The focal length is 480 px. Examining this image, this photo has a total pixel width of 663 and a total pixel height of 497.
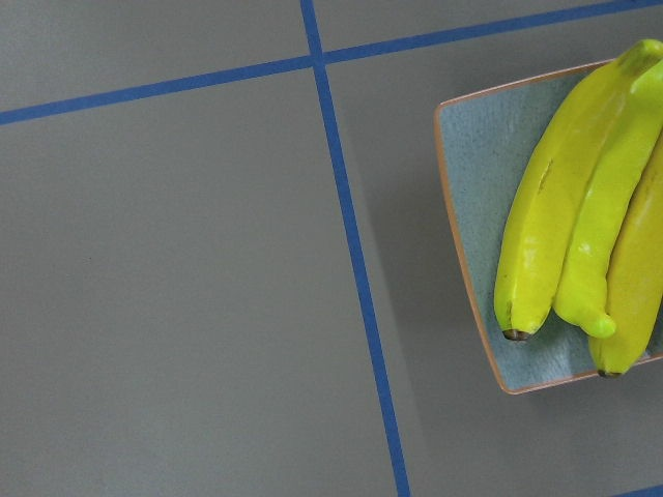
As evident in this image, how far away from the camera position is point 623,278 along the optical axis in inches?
12.66

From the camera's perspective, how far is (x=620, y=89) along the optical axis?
1.026ft

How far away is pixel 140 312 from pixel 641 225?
0.37 meters

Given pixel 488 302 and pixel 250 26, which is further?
pixel 250 26

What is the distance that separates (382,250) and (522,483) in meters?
0.22

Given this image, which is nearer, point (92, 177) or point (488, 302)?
point (488, 302)

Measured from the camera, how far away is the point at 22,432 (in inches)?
14.95

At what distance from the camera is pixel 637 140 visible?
0.32 m

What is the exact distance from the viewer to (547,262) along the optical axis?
32.0 cm

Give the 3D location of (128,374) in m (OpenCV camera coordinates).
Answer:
(-0.161, 0.099, 0.383)

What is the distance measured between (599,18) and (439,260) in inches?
9.60

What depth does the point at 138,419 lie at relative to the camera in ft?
1.26

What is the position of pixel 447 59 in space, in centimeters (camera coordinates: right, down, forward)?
(9.5, -15.7, 39.5)

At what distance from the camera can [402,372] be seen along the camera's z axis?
0.39 meters

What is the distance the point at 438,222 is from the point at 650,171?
0.490 ft

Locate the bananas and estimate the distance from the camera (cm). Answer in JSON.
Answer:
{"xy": [580, 228], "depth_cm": 33.1}

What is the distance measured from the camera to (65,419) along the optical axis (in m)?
0.38
